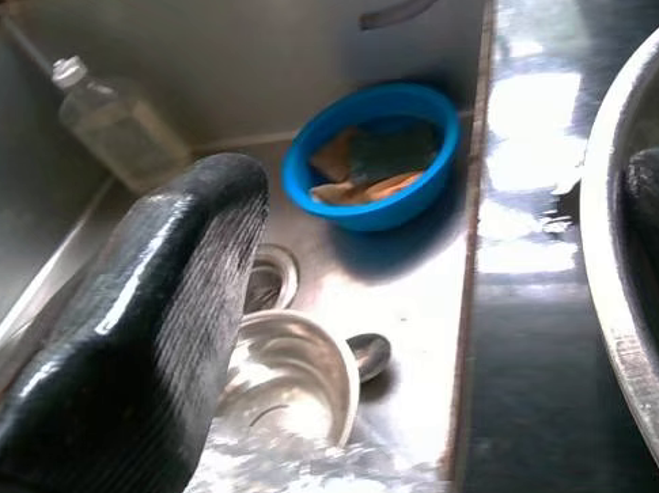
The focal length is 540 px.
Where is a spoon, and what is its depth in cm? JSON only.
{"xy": [371, 349], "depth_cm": 38.0}
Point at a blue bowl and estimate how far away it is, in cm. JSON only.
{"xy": [393, 99], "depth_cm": 50.9}
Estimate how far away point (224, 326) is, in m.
0.074
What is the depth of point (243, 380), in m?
0.382
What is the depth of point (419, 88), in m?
0.497
